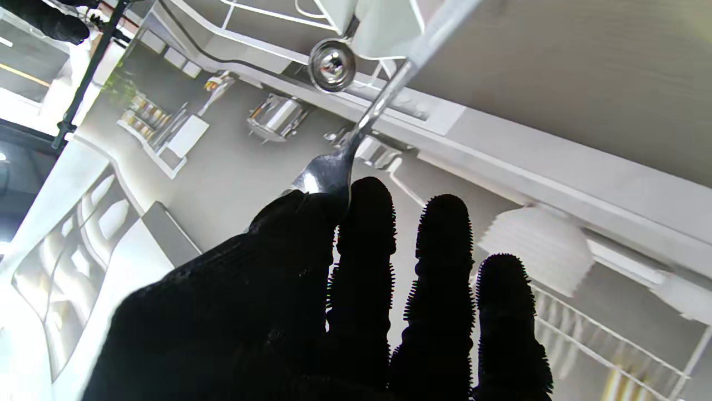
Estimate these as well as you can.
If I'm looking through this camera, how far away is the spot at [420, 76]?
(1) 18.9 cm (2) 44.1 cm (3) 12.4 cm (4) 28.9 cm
2
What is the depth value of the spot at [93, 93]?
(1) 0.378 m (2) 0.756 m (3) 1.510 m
3
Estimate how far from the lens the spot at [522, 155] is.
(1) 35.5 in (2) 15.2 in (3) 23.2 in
2
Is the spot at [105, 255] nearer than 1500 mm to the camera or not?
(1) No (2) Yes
2
